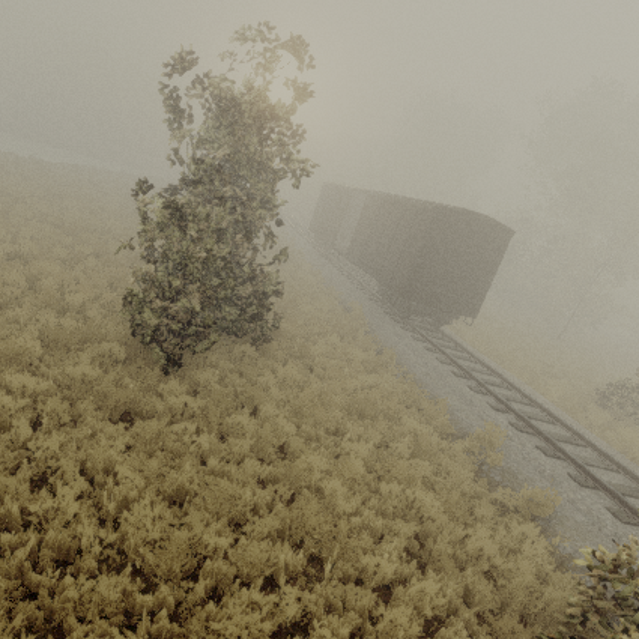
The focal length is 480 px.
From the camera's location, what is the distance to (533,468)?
36.8 ft

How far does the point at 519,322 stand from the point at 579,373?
10748 mm

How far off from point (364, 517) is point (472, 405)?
23.2 feet

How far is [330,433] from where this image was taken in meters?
10.6

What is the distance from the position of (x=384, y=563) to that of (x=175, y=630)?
2.93 metres

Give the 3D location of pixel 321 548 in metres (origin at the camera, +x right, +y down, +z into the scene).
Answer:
(-0.02, 3.31, 7.12)

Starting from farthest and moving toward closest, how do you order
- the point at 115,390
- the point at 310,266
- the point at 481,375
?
the point at 310,266 > the point at 481,375 > the point at 115,390

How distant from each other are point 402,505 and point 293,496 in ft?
6.21

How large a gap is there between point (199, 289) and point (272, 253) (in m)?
19.8

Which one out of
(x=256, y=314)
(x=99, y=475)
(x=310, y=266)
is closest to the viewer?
(x=99, y=475)

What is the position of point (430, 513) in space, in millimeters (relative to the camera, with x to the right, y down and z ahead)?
(1753, 3154, 8230)

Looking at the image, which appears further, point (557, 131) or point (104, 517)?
point (557, 131)

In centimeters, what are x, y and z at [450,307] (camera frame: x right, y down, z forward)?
(504, -50, 1990)

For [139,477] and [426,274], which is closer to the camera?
[139,477]

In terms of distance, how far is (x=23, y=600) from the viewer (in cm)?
466

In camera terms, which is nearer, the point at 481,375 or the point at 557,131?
the point at 481,375

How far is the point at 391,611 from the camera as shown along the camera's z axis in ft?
20.3

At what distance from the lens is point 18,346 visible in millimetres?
8242

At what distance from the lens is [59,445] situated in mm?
6850

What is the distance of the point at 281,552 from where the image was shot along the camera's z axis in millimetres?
6358
